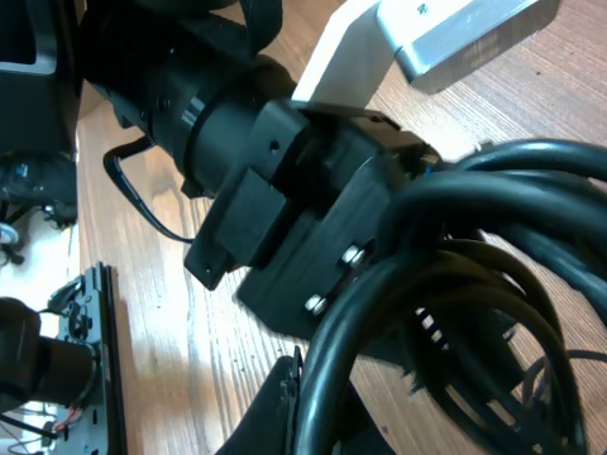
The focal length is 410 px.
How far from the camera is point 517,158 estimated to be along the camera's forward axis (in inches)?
3.44

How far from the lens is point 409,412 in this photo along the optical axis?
31.4 centimetres

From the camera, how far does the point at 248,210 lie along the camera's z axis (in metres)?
0.119

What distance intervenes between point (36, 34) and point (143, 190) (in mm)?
480

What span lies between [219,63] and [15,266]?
2.457 meters

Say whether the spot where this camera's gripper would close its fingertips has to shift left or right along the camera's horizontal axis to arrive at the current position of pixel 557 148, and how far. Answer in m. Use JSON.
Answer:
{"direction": "right", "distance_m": 0.051}

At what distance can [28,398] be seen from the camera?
0.366 meters

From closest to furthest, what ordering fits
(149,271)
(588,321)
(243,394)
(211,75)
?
1. (211,75)
2. (588,321)
3. (243,394)
4. (149,271)

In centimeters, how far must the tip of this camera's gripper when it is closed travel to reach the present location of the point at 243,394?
31.8

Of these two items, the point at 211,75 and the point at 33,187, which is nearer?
the point at 211,75

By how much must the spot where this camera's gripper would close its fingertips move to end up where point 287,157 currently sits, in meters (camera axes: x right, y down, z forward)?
(-0.006, -0.054, 0.018)

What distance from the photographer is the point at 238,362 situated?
0.402 metres

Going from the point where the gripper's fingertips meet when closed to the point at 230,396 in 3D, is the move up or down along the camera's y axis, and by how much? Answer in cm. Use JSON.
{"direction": "down", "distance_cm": 12.5}

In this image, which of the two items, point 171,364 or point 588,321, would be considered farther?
point 171,364

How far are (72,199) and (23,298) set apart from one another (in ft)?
1.723

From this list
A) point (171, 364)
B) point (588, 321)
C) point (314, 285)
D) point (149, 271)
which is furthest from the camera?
point (149, 271)

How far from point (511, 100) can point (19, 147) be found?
402 millimetres

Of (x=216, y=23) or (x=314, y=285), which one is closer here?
(x=314, y=285)

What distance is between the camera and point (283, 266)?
0.408 ft

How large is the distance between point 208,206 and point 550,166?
0.468 metres

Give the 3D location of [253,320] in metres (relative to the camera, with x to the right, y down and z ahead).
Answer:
(-0.050, 0.094, 0.415)

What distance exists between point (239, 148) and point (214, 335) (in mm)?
330

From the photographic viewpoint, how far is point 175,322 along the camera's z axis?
1.511 ft

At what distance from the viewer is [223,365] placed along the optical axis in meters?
0.407

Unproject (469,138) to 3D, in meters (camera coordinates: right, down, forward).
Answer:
(0.162, -0.087, 0.396)

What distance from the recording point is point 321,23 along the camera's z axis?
0.583m

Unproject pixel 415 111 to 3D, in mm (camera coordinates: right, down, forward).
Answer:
(121, -125, 439)
